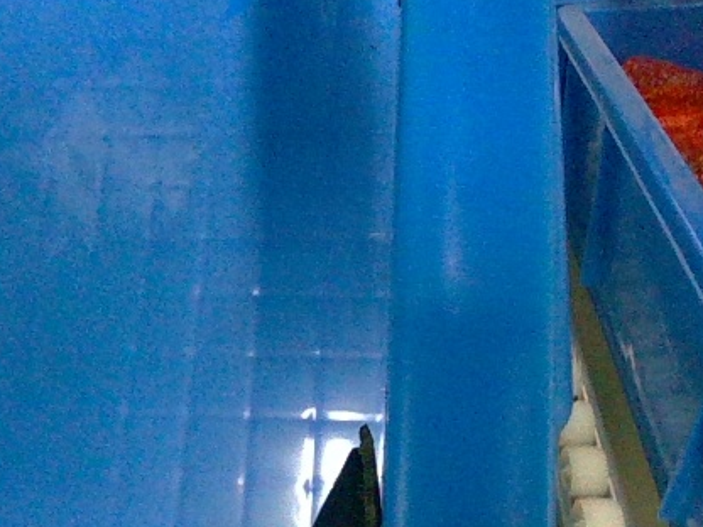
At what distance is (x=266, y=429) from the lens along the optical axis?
0.229 metres

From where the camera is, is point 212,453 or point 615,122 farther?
point 615,122

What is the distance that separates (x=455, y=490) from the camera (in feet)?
0.207

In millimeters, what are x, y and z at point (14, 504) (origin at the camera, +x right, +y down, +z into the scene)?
(-106, 76, 205)

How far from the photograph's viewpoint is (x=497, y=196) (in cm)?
6.9

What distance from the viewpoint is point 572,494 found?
1.345ft

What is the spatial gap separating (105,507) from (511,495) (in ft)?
0.593

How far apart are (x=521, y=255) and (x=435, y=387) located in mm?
15

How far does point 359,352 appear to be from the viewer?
0.837 ft

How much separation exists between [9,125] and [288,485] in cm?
17.4

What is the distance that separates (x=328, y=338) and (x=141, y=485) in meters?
0.081

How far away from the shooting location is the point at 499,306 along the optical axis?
66 mm

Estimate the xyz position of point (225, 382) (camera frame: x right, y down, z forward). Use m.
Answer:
(-0.043, 0.041, 0.226)

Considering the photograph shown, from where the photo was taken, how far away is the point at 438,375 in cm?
6.5

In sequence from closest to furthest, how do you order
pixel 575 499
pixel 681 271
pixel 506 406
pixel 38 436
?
pixel 506 406 → pixel 38 436 → pixel 681 271 → pixel 575 499

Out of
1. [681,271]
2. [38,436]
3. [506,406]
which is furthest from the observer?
[681,271]

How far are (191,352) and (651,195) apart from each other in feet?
0.728

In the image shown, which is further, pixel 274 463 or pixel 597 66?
pixel 597 66

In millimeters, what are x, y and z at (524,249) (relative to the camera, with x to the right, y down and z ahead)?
(17, -1, 67)

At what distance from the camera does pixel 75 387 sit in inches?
8.54

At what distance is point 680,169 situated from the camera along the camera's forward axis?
0.313 metres

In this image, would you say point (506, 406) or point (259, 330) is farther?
point (259, 330)

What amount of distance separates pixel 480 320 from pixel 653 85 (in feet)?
1.553
